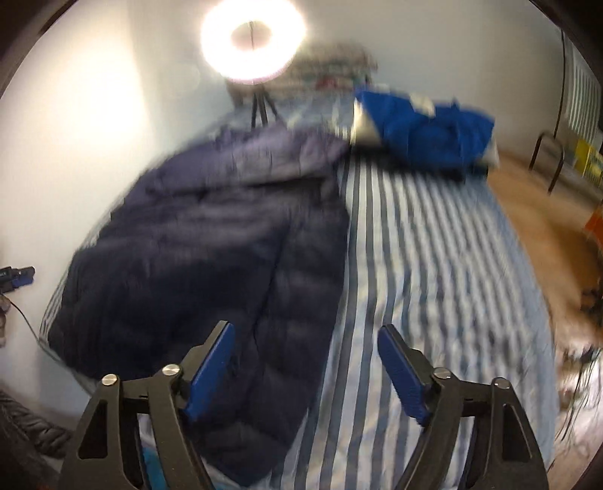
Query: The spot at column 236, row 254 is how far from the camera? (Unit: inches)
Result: about 9.6 inches
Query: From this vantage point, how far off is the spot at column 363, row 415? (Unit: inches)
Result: about 6.5 inches
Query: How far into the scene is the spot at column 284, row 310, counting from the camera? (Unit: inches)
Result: about 8.7 inches
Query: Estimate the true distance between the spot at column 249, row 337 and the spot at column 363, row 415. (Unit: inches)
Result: about 5.0 inches
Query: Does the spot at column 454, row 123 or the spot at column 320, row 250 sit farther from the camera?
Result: the spot at column 454, row 123
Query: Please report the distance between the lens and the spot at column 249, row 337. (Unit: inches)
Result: about 8.1 inches
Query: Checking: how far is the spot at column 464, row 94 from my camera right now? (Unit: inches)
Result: about 39.6 inches
